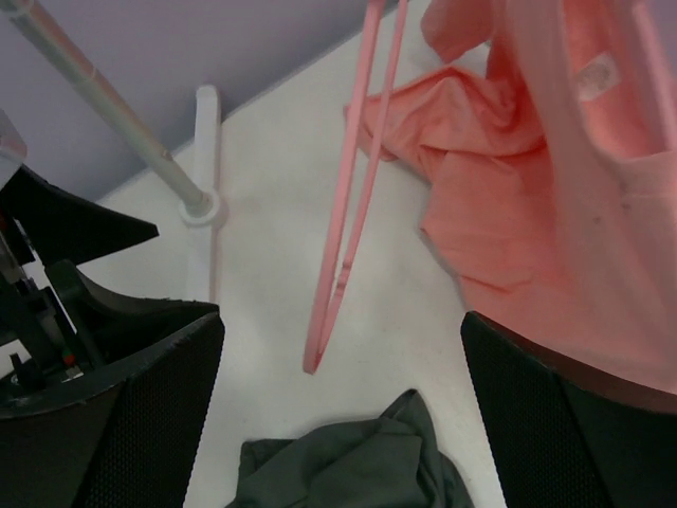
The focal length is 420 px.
The approach-axis offset between the TCP and the t-shirt at column 349, row 466 is 0.7 inches.
